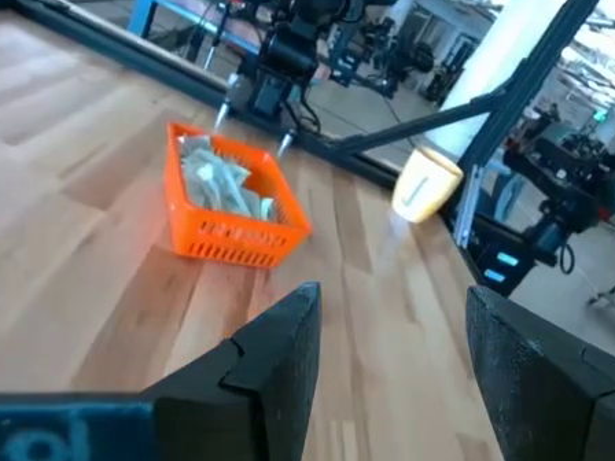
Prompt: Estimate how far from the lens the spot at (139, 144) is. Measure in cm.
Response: 50.8 cm.

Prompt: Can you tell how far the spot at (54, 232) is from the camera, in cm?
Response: 34.3 cm.

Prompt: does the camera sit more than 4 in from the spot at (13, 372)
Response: Yes.

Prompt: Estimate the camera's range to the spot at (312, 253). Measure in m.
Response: 0.483 m.

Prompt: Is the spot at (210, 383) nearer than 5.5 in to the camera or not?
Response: Yes.

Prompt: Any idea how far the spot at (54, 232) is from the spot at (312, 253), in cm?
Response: 23.5 cm.

